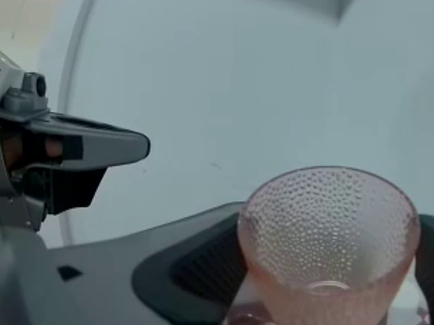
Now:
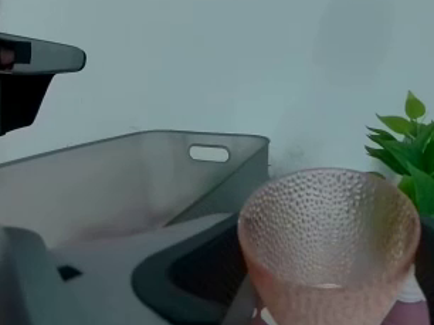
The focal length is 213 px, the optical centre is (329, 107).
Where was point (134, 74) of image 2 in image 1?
[220, 112]
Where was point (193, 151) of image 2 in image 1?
hidden
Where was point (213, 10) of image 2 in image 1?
[306, 53]
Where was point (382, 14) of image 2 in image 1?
out of view
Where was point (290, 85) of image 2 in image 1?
[389, 151]
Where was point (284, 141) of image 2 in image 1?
hidden
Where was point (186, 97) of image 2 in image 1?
[270, 141]
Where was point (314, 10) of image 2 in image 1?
[427, 70]
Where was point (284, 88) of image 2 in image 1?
[381, 153]
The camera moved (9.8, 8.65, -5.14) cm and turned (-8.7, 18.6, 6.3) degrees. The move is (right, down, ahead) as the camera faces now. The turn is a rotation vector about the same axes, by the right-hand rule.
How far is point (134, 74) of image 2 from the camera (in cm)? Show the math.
Same point in image 1: (220, 112)
Lens distortion: too large to triangulate
Estimated depth ≈ 55.8 cm
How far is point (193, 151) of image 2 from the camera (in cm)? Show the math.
Same point in image 1: hidden, so can't triangulate
Estimated depth ≈ 34.6 cm
